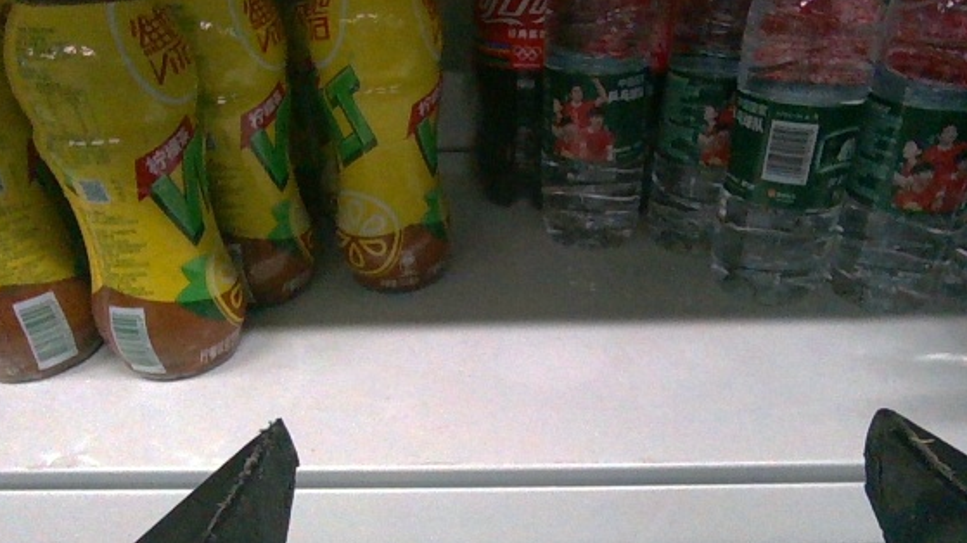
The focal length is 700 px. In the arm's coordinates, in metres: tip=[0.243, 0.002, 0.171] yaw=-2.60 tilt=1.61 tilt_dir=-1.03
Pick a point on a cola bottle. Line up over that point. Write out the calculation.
Cola bottle: at (507, 42)
Where the gripper would land: below the picture
Gap right in the picture ~ -0.010 m
Gap up in the picture ~ 0.399 m
Picture right, in the arm's axes = (cos(yaw), sin(yaw)) = (cos(-2.60), sin(-2.60)) = (-0.857, -0.516)
Picture up, in the arm's axes = (-sin(yaw), cos(yaw)) = (0.516, -0.857)
Move = gap right * picture right + gap up * picture up = -0.010 * (-0.857, -0.516) + 0.399 * (0.516, -0.857) = (0.214, -0.337) m
Goal = tip + move = (0.243, 0.002) + (0.214, -0.337) = (0.457, -0.335) m
Distance to move = sqrt(0.214**2 + (-0.337)**2) = 0.399 m
Lined up before the move (within 0.02 m)? 0.399 >= 0.02, so no
